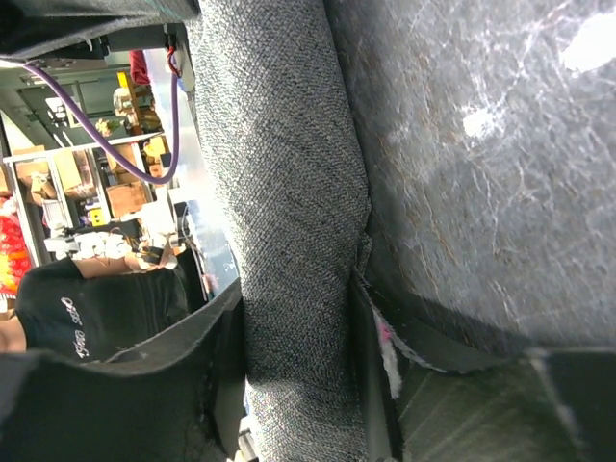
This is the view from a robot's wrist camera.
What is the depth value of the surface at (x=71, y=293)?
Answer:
97.5 centimetres
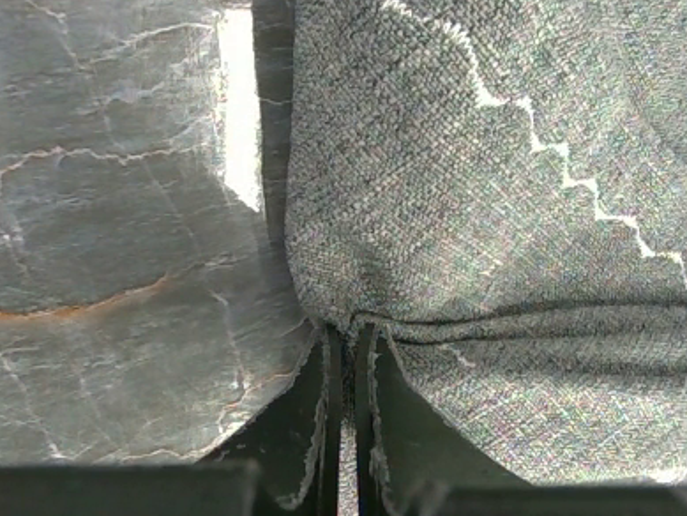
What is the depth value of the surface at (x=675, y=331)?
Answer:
17.9 centimetres
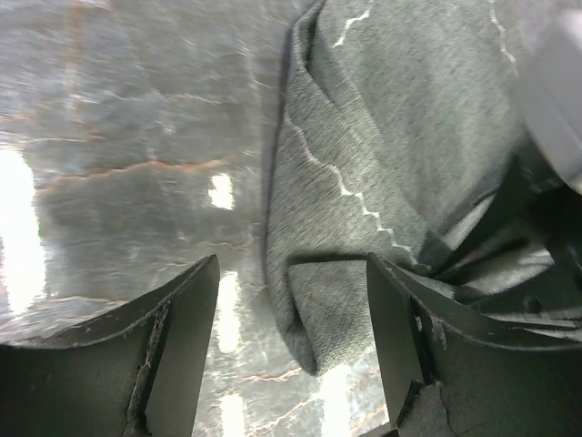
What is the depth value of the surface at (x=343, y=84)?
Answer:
17.7 centimetres
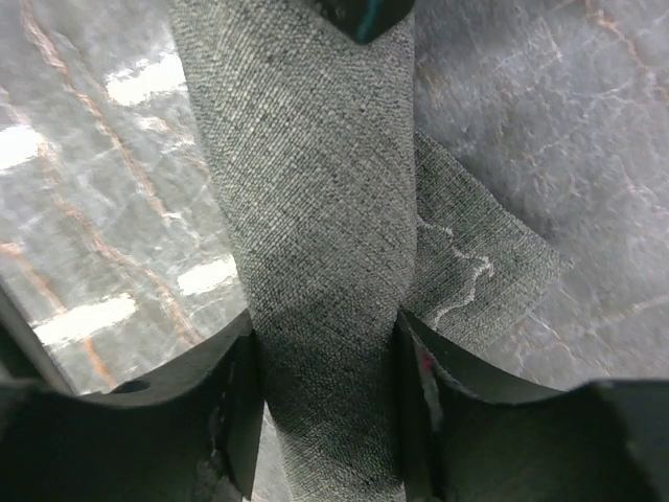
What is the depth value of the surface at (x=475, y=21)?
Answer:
12.1 centimetres
